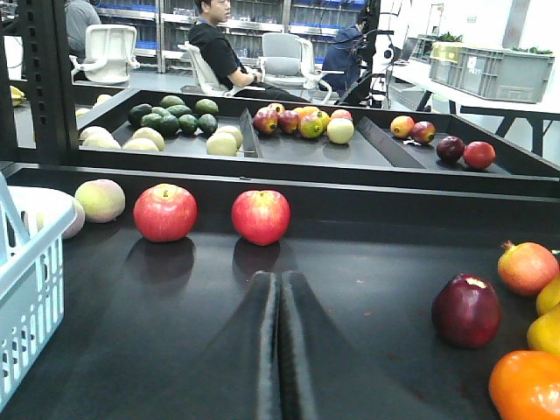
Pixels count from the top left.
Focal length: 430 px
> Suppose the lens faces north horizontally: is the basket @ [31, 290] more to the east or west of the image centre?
West
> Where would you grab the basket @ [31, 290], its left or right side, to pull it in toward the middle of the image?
Right
